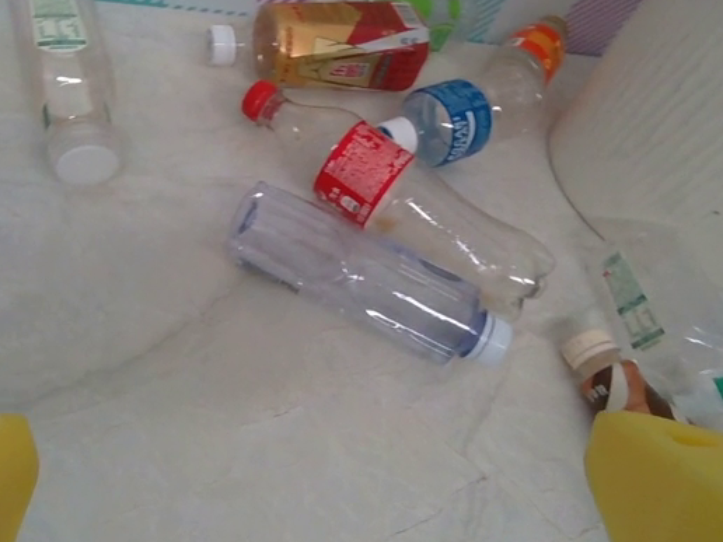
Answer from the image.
<question>So in this shot, is the red-labelled bottle at pixel (359, 172) right or left of the bluish cap at pixel (492, 342)?</question>
<answer>left</answer>
<question>Vertically in the frame, which direction is the bluish cap at pixel (492, 342) from the red-labelled bottle at pixel (359, 172): down or up?</question>
<answer>down</answer>
